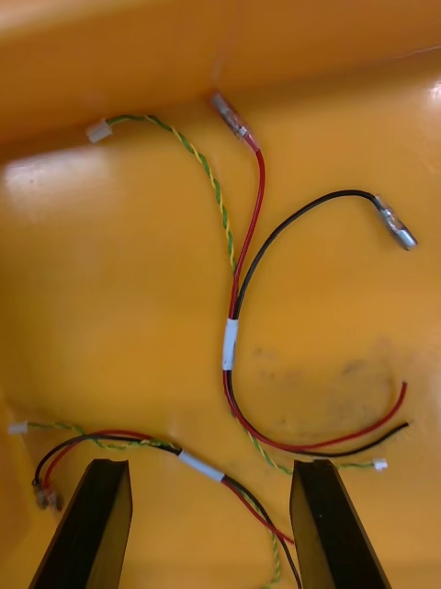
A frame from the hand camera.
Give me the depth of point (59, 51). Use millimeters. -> Around 77 mm.
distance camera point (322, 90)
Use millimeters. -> Around 119 mm.
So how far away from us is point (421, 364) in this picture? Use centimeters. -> Around 15 cm.
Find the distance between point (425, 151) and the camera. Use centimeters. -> Around 12 cm.
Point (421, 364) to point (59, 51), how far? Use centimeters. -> Around 16 cm.
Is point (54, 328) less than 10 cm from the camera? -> No.
